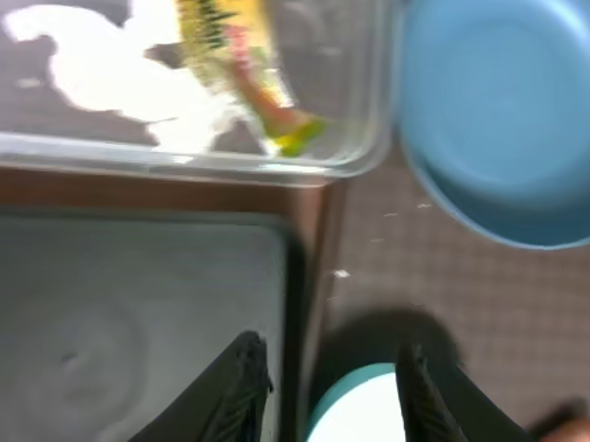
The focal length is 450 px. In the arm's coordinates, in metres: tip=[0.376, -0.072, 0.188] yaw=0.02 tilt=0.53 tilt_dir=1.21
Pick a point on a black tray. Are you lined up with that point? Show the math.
Black tray: at (66, 333)
Where the gripper would land: (261, 258)
Gap right in the image ≈ -0.114 m
Gap up in the image ≈ -0.044 m
Image right, in the arm's axes = (cos(yaw), sin(yaw)) = (cos(0.02), sin(0.02)) = (1.000, 0.020)
Image up, in the arm's axes = (-sin(yaw), cos(yaw)) = (-0.020, 1.000)
Move = gap right × image right + gap up × image up = -0.114 × (1.000, 0.020) + (-0.044) × (-0.020, 1.000) = (-0.113, -0.046) m
Target = tip + move = (0.376, -0.072) + (-0.113, -0.046) = (0.263, -0.118) m
Length of the move = √((-0.113)² + (-0.046)²) = 0.122 m
Lined up (within 0.02 m)? 0.122 ≥ 0.02, so no
